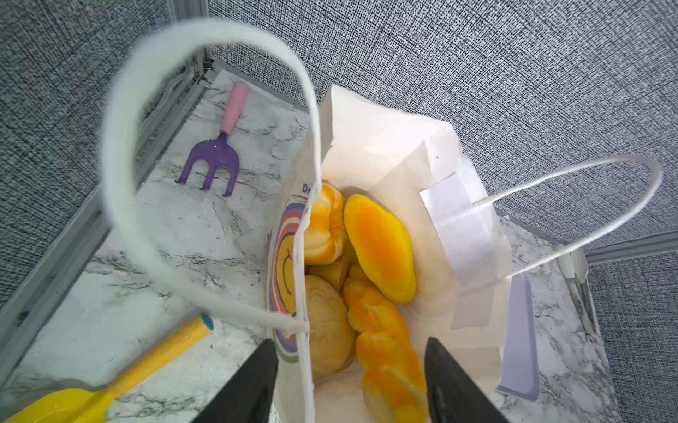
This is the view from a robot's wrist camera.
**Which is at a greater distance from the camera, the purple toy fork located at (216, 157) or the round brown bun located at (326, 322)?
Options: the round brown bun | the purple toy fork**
the purple toy fork

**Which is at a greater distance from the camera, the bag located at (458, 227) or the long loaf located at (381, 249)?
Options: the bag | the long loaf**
the long loaf

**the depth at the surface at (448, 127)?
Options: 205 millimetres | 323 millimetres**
205 millimetres

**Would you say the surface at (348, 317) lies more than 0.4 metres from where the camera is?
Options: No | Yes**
No

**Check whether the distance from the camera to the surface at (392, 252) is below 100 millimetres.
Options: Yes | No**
No

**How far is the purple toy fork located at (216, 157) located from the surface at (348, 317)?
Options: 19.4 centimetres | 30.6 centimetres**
30.6 centimetres

